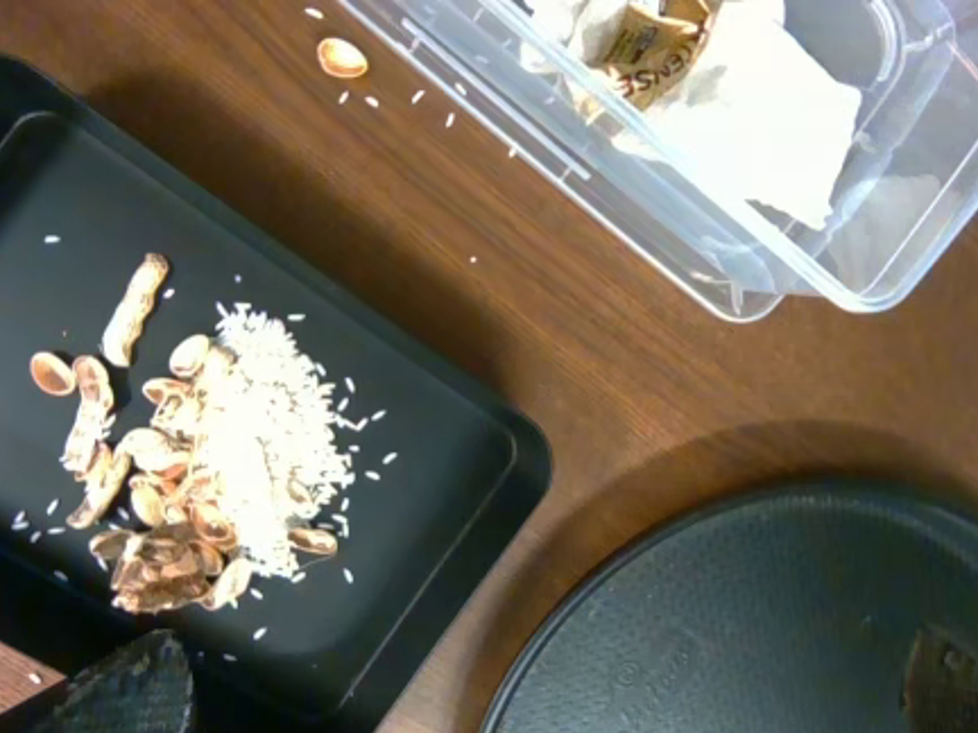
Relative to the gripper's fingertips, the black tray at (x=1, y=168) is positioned 22 cm to the left, 3 cm up and 24 cm forward.
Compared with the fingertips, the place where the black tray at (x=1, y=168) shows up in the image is higher.
